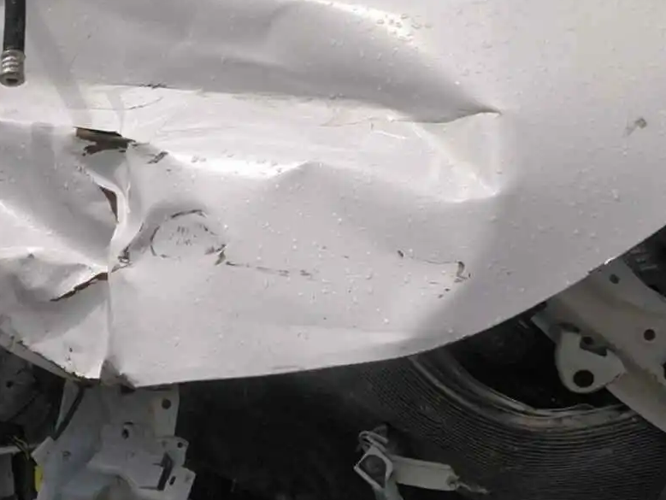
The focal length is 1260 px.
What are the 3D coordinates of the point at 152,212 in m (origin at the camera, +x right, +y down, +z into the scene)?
(-0.24, -0.05, 1.68)

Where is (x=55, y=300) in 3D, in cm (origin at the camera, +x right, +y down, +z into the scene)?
(-37, 7, 166)

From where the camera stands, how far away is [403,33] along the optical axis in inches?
74.7

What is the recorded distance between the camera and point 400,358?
1723 millimetres

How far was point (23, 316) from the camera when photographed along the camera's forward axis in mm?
1659

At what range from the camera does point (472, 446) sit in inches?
74.4

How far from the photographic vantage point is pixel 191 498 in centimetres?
209

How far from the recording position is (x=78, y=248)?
170 cm

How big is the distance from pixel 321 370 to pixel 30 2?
841mm

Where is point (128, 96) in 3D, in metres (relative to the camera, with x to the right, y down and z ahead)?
(-0.31, -0.24, 1.91)

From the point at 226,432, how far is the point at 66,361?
385 mm

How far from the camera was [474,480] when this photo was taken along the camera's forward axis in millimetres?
1918

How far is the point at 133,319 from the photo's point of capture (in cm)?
160

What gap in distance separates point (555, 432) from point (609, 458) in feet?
0.32

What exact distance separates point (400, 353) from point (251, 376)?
18cm

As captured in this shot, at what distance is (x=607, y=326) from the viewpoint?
70.8 inches
